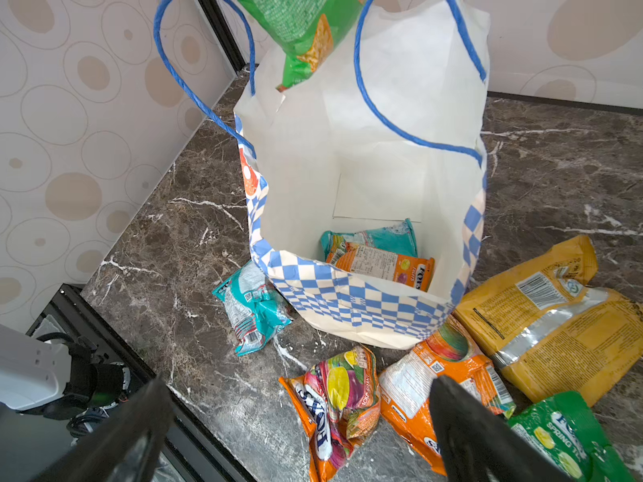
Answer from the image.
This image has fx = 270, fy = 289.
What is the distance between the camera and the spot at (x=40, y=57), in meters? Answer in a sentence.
Measured from the camera, the spot at (x=40, y=57) is 0.447 meters away.

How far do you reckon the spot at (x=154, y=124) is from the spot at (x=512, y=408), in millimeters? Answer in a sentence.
In the real scene, the spot at (x=154, y=124) and the spot at (x=512, y=408) are separated by 852 millimeters, point to point.

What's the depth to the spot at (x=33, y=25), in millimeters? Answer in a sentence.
From the lens, the spot at (x=33, y=25) is about 427 millimeters away.

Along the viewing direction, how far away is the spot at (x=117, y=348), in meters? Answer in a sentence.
Measured from the camera, the spot at (x=117, y=348) is 0.495 meters away.

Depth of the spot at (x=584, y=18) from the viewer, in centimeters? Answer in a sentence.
Looking through the camera, the spot at (x=584, y=18) is about 42.5 centimeters away.

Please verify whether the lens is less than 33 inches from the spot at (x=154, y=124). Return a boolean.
true

